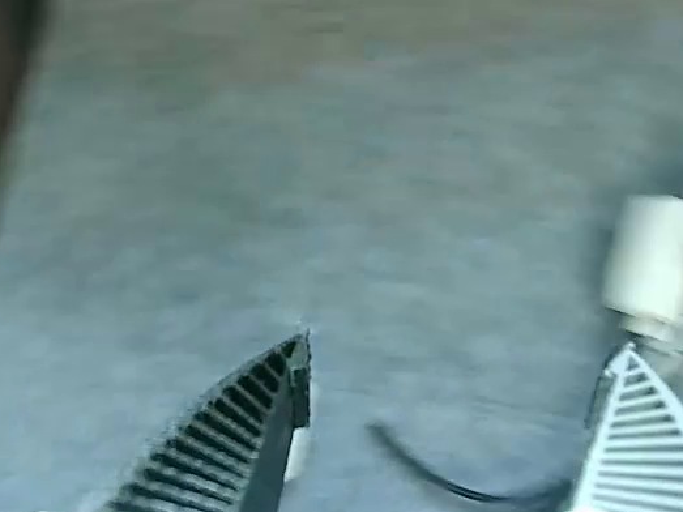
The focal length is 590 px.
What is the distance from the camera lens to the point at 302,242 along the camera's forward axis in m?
0.343

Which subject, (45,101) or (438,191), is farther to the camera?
(45,101)

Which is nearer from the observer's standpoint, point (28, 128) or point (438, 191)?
point (438, 191)

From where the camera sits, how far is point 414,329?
0.310m

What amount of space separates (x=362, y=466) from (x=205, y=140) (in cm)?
21.5

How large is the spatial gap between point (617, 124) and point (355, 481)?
221 millimetres

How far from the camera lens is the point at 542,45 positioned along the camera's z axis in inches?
12.35

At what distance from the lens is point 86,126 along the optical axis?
402 millimetres

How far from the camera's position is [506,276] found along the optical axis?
300mm

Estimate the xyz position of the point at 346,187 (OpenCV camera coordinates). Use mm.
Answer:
(3, -39, 340)

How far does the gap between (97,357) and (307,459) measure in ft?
0.499

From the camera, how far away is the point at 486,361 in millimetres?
293

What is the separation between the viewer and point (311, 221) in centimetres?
34.3

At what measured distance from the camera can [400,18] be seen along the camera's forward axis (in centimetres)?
34.2

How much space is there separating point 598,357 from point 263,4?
0.281m

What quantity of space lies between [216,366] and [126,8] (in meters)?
0.254

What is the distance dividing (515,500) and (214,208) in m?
0.231

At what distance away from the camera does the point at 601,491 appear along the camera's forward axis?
84 mm

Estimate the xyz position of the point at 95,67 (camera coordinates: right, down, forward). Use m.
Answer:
(-0.167, -0.129, 0.410)

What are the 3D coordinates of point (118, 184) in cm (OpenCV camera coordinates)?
(-14.4, -4.6, 38.4)
